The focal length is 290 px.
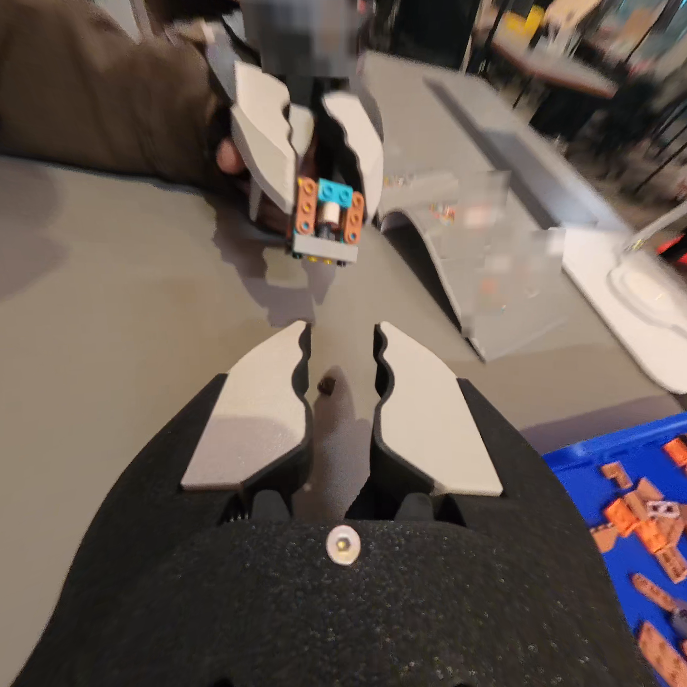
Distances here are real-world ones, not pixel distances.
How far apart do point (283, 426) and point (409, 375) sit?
0.143ft

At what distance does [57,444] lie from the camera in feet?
0.487

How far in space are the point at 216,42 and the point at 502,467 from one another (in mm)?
234

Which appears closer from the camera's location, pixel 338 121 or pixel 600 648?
pixel 600 648

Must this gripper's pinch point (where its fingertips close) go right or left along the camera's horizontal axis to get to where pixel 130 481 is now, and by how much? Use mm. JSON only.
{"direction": "left", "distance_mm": 46}

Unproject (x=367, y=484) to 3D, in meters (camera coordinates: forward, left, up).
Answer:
(0.173, -0.014, -0.084)

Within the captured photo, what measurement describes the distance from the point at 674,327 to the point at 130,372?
20.53 inches

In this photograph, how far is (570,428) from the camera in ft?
0.745

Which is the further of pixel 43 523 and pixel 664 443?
pixel 664 443

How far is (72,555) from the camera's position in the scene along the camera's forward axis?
0.129 metres

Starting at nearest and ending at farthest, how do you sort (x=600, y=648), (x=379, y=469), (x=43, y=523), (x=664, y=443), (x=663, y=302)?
(x=600, y=648) → (x=379, y=469) → (x=43, y=523) → (x=664, y=443) → (x=663, y=302)

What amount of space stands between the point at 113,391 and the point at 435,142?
51.8 cm

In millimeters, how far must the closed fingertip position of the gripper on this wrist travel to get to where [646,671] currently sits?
125

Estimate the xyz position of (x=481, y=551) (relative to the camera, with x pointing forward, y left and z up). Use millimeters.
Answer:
(50, -24, -36)

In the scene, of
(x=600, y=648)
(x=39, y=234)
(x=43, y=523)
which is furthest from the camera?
(x=39, y=234)

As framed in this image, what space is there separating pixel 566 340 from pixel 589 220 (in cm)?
27.6

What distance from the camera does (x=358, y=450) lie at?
18.2 cm

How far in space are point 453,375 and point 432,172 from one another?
0.340 m

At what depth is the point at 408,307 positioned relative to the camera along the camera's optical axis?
0.841ft

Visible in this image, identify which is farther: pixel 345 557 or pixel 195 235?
pixel 195 235

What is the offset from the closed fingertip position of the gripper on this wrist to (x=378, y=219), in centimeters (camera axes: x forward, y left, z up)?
(15.0, -3.6, 11.9)

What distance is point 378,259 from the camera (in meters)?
0.280

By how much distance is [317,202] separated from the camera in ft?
0.435

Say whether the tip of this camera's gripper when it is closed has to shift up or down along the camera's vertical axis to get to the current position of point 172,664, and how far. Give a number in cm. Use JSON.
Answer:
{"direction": "down", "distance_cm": 5.0}

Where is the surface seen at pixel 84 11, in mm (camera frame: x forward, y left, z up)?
(213, 191, 245)

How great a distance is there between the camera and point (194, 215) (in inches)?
10.03

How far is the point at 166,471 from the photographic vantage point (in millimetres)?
65
